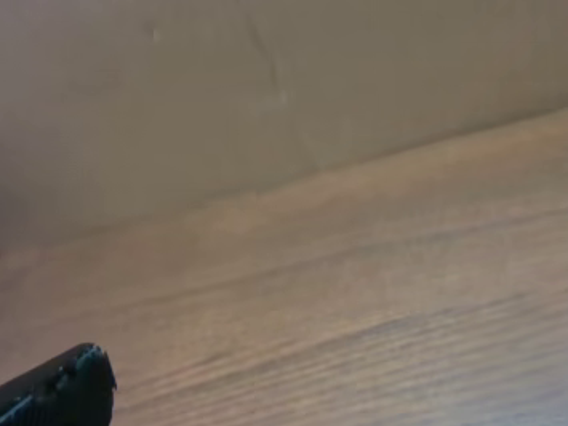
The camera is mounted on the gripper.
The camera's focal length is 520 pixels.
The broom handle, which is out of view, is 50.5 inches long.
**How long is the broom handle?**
The broom handle is 50.5 inches long.

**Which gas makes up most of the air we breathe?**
nitrogen

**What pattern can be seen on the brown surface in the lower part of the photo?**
streaky wood grain

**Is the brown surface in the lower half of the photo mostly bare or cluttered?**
It is mostly bare.

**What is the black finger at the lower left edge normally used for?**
gripping objects

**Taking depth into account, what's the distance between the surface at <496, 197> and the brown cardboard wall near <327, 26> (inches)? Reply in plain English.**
It comes to 9.8 inches.

